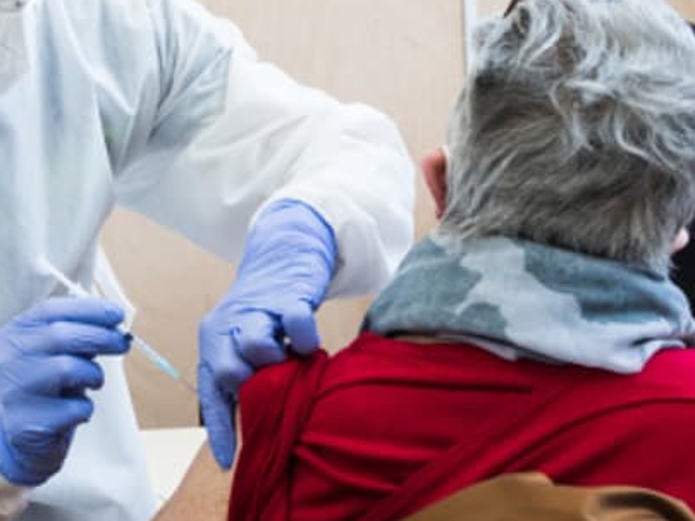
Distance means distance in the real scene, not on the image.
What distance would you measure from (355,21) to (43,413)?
195 cm

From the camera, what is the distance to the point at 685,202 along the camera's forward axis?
0.93 meters

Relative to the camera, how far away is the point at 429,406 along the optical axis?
2.82ft

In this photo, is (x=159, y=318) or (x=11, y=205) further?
(x=159, y=318)

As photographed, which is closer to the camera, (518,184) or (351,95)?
(518,184)

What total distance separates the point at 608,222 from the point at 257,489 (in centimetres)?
35

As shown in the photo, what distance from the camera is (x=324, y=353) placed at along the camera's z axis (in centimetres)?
97

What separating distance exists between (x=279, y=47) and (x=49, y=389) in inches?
73.7

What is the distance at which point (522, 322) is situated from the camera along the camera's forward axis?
854mm

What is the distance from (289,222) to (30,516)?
1.40 feet

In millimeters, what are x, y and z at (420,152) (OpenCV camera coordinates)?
(172, -262, 2749)

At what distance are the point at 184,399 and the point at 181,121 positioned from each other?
1449 mm

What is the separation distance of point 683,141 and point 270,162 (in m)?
0.50

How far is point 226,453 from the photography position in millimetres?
1010

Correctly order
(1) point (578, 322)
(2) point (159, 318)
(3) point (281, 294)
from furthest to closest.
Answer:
(2) point (159, 318) > (3) point (281, 294) > (1) point (578, 322)

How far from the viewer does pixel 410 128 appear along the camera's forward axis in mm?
2756

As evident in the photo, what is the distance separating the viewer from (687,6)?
2.97 meters

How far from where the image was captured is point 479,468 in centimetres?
81

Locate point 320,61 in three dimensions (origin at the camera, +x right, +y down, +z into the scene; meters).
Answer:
(-0.07, -0.48, 2.70)

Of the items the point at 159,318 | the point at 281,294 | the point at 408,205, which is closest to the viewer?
the point at 281,294

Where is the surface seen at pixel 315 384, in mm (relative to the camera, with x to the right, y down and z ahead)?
(-26, 99, 908)

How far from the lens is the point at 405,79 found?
2.75m
